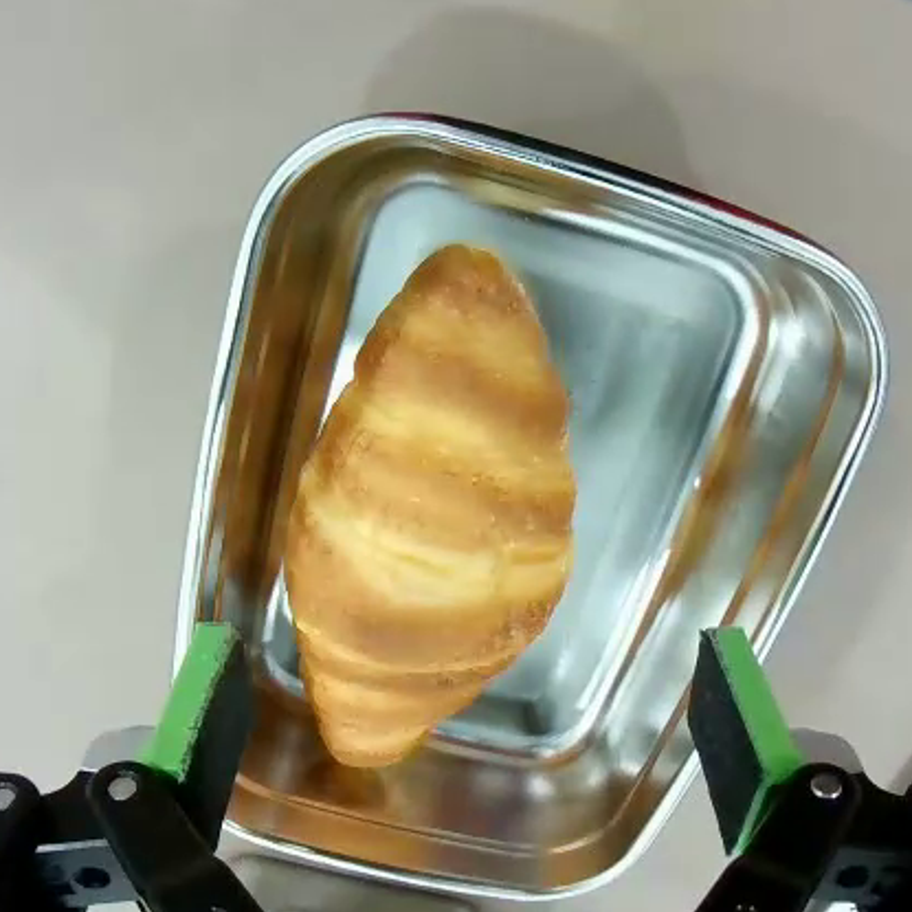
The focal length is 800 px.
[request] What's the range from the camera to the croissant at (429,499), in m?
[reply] 0.167 m or so.
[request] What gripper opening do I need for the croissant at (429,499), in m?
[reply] Best guess: 0.066 m.
